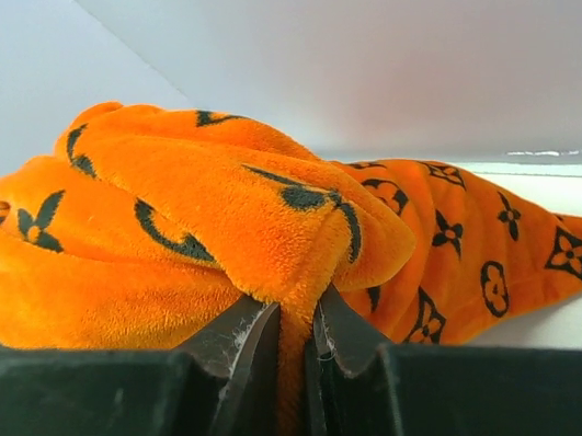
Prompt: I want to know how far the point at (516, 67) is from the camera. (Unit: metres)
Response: I'd say 0.492 metres.

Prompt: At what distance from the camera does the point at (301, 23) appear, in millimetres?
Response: Approximately 589 millimetres.

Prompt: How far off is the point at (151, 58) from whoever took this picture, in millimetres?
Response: Roughly 857 millimetres.

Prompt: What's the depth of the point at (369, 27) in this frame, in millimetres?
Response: 542 millimetres, roughly.

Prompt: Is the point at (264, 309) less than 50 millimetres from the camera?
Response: Nope

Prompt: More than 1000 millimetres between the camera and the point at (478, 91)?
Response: Nope

